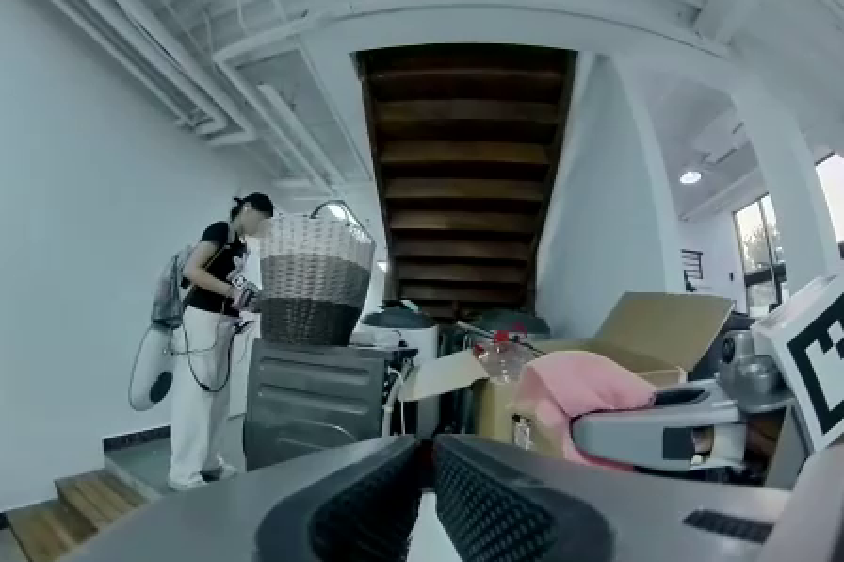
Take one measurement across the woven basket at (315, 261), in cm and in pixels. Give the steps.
Actual size: about 40.7 cm
Edge pixels: (312, 344), (319, 216)
Size in the image = sqrt((319 - 312)^2 + (344 - 216)^2) = 128 px
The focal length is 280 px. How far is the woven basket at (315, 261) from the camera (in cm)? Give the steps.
Distance from the camera = focal length * actual size / size in the image = 280 * 40.7 / 128 = 89.0 cm
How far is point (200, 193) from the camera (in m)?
1.713
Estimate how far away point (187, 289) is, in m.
1.103
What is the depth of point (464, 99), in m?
1.564
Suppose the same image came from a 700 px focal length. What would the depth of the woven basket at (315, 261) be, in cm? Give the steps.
Distance from the camera = focal length * actual size / size in the image = 700 * 40.7 / 128 = 222.6 cm
